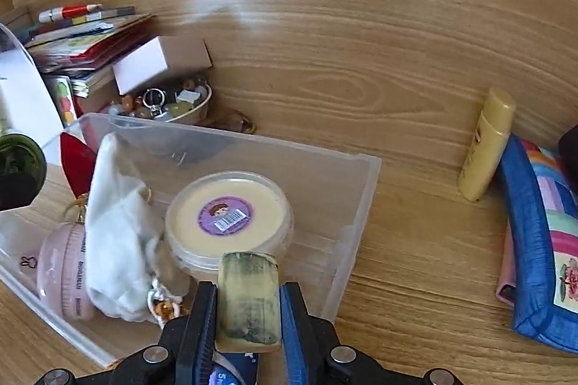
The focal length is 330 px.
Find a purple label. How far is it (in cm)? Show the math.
Location: (225, 215)
Edge pixels: (198, 216), (252, 216)
Apparent size = 252 − 198 = 54 px
Actual size ≈ 2.9 cm
Distance = focal length × actual size ÷ apparent size = 330 × 2.9 ÷ 54 = 17.7 cm
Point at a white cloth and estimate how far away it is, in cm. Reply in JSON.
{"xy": [128, 253], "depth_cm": 14.6}
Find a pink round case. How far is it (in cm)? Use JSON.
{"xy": [60, 270], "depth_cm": 16.1}
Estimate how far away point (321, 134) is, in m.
0.330
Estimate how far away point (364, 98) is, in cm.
28.5
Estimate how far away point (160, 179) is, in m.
0.290
